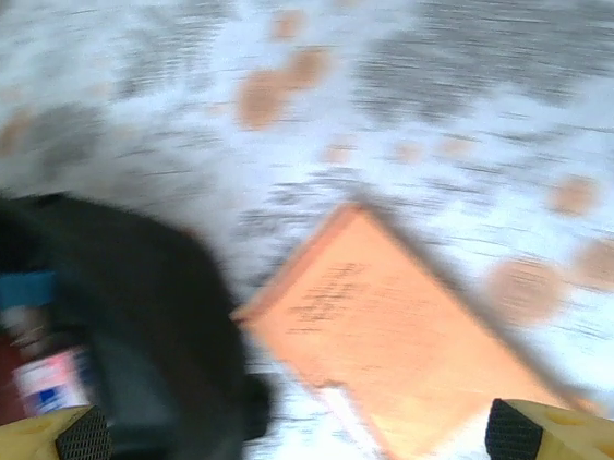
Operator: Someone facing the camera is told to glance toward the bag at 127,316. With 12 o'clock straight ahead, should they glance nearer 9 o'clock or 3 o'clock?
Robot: 3 o'clock.
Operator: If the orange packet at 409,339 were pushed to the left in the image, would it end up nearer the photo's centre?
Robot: Yes.
